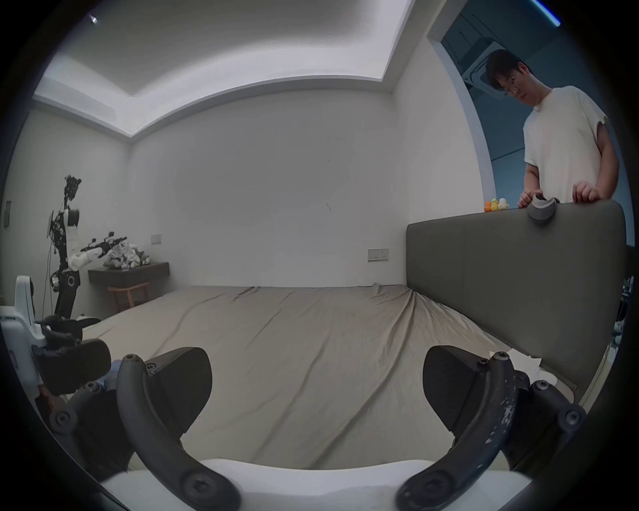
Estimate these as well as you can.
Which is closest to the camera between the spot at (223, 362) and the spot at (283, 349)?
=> the spot at (223, 362)
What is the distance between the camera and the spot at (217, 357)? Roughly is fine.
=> 55 cm
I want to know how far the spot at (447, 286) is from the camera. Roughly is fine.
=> 87 cm
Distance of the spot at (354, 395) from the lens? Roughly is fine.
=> 40 cm
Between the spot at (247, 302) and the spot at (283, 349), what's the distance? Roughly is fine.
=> 62 cm
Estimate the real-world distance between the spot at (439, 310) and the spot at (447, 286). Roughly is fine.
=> 14 cm
